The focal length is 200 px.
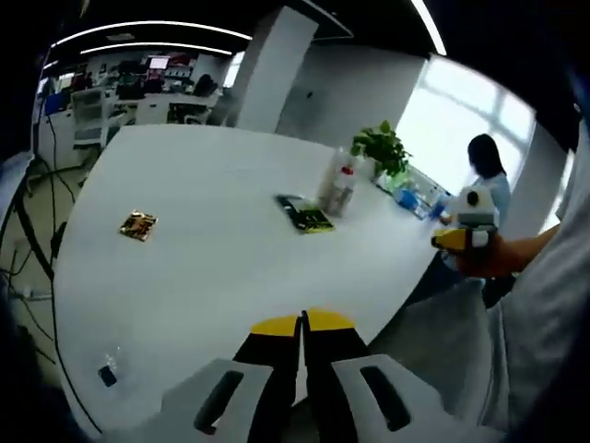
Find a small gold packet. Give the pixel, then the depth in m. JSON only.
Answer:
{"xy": [138, 225], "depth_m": 0.258}

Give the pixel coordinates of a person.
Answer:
[486, 171]

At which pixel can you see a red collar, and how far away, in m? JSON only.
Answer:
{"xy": [348, 171], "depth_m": 0.502}

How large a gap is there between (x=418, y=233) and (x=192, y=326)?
822 millimetres

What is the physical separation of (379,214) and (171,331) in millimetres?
709

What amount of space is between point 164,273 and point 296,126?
3.589 meters

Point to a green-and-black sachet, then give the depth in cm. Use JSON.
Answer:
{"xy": [307, 214], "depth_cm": 48.1}

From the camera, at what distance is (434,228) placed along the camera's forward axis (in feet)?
2.870

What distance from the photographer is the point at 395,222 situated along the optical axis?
69.8 cm

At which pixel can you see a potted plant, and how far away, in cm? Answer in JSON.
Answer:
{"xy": [383, 148], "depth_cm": 100.0}

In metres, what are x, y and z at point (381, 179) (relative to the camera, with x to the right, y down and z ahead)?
(0.488, -0.248, 1.065)

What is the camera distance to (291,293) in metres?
0.285

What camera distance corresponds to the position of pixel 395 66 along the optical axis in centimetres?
186.4

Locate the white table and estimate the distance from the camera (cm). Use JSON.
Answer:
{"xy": [212, 268], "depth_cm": 26.8}

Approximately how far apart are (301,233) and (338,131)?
278.1 centimetres

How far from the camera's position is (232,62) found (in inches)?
156.58

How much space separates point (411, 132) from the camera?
6.542 ft

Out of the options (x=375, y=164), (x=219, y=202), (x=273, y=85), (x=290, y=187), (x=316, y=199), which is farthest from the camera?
(x=273, y=85)

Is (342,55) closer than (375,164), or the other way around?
(375,164)

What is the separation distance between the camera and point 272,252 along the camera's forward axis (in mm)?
344

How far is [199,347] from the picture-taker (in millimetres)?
169

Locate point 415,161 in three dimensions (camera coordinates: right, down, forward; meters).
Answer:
(1.455, -0.740, 2.043)
